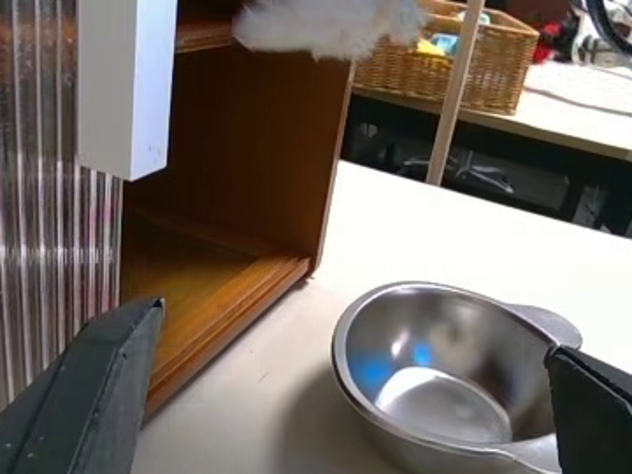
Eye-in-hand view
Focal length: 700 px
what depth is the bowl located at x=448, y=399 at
Around 36.9 cm.
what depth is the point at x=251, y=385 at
Around 36.2 cm.
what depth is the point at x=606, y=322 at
Around 49.8 cm.
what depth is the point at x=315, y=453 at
Around 32.0 cm.
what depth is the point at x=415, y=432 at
Around 29.2 cm.
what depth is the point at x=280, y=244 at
Around 46.8 cm.
